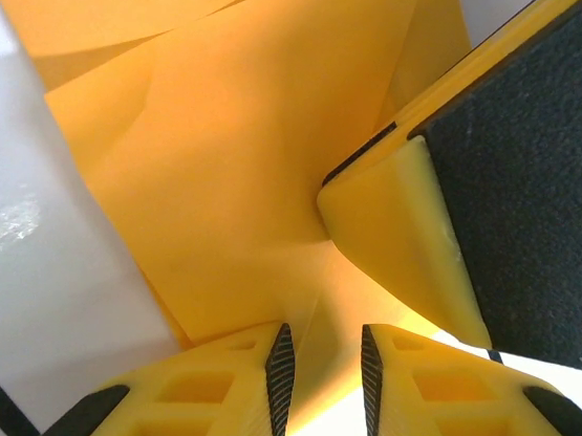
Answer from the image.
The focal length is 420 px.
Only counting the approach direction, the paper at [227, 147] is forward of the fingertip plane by 11 millimetres.
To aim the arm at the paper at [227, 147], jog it 20 millimetres left and 43 millimetres up.
